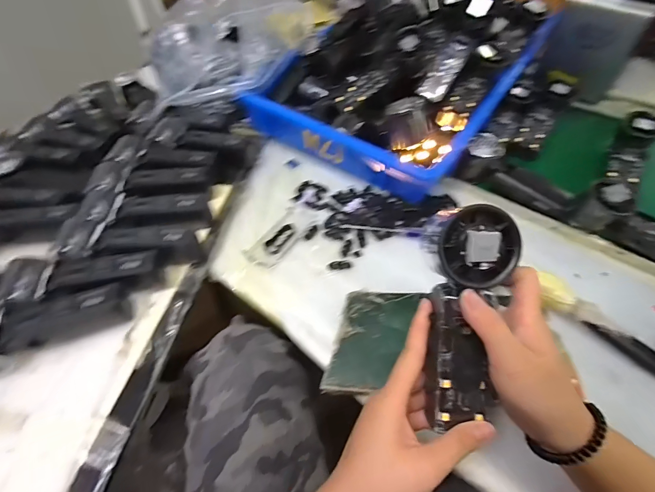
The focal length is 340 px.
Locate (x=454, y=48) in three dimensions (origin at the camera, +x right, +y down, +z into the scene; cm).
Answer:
(20.2, -31.5, 54.8)

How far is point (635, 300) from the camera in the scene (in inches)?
15.74

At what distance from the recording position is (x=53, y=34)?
111.6 centimetres

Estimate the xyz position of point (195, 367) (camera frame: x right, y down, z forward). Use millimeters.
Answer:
(-156, 144, 407)

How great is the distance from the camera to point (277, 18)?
578 mm

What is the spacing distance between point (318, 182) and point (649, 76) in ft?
2.473

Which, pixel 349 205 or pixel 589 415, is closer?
pixel 589 415

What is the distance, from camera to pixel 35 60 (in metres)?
1.113

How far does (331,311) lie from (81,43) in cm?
135.7

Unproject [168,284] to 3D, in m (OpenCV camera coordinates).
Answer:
(-0.195, 0.047, 0.423)

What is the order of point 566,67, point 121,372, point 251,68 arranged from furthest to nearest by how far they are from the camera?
point 566,67 → point 251,68 → point 121,372

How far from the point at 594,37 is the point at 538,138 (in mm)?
206

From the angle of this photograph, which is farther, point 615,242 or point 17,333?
point 615,242

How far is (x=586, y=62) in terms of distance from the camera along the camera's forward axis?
61.1 centimetres

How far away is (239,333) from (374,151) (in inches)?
11.74

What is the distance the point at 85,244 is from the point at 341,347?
0.330 m

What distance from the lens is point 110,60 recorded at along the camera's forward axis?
1235 millimetres

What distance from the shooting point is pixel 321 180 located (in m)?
0.540

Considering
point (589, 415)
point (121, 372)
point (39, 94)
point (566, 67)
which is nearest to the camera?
point (589, 415)

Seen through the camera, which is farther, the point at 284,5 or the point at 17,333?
the point at 284,5

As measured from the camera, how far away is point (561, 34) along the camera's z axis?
61.2 centimetres

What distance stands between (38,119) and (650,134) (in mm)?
1013

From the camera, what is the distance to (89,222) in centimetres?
43.6
